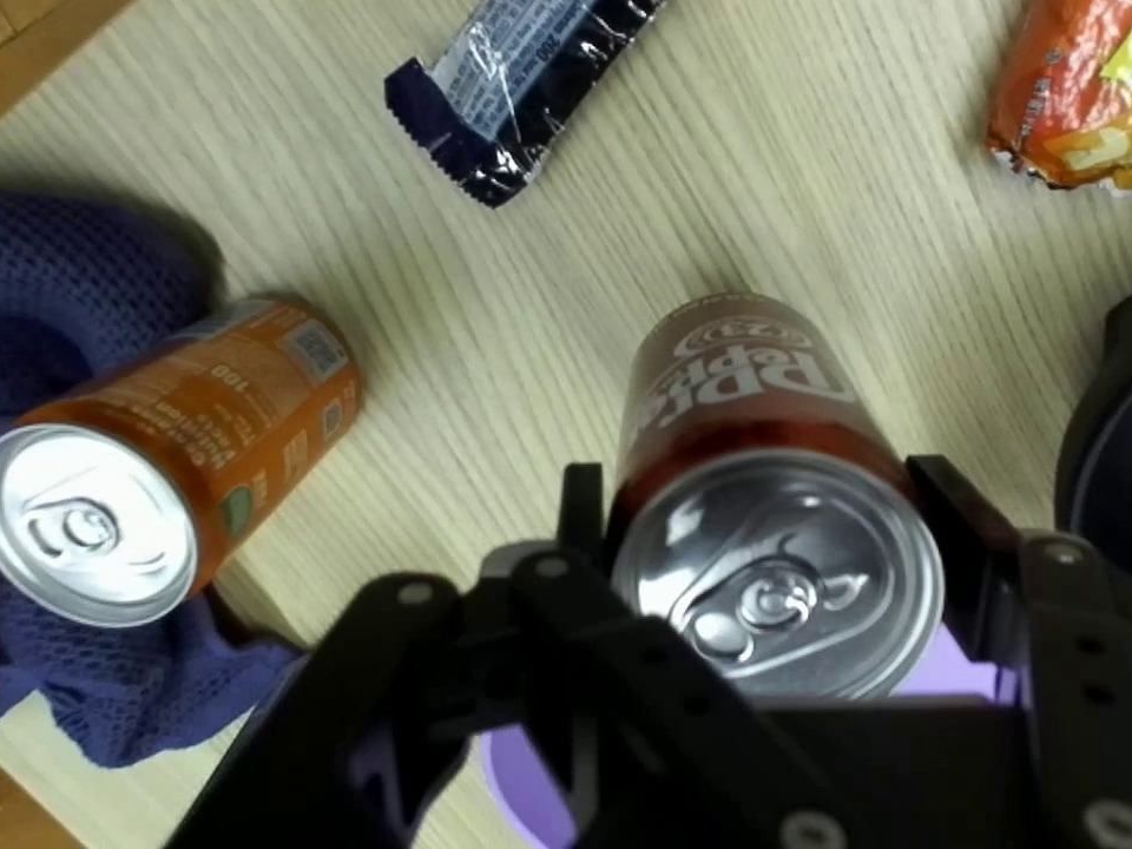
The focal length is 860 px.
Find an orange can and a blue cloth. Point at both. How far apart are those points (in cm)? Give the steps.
Orange can: pixel (142, 473), depth ≈ 19.0 cm
Blue cloth: pixel (5, 290), depth ≈ 25.6 cm
Difference in the image plane ≈ 9.1 cm
Depth difference = 25.6 - 19.0 = 6.6 cm
Straight-line distance = √(difference in the image plane² + depth difference²) = √(9.1² + 6.6²) = 11.2 cm
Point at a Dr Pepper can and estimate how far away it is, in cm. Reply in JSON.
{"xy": [775, 552], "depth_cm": 13.4}
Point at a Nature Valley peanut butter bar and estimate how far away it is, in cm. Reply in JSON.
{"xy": [1105, 57], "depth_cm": 20.2}
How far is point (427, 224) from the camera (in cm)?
26.6
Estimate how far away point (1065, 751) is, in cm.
8.0
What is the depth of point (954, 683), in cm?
29.4
